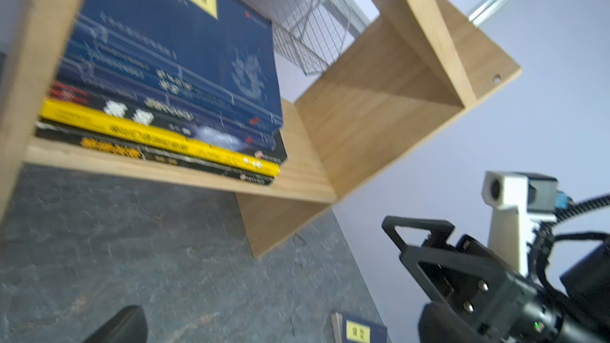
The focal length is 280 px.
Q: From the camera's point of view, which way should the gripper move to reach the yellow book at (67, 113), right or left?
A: Left.
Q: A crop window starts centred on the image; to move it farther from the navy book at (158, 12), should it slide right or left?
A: Right.
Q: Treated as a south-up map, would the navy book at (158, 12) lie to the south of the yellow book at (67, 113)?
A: Yes.
